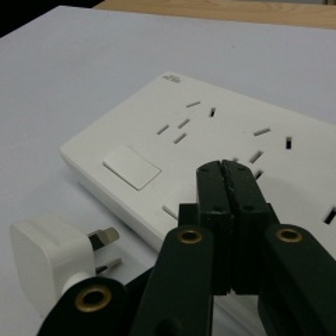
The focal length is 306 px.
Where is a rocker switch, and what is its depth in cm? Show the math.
Location: (131, 167)
Edges: (121, 179), (139, 154)
Size in the image = sqrt((139 - 121)**2 + (179 - 154)**2) = 31 px
Real size ~ 1.5 cm
Distance from the camera = focal length * real size / size in the image = 306 * 1.5 / 31 = 14.8 cm
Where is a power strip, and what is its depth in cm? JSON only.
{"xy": [319, 174], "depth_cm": 11.6}
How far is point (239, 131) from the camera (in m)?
0.142
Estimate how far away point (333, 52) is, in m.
0.216
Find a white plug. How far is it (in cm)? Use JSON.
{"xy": [53, 257], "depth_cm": 10.1}
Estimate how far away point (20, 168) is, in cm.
19.7
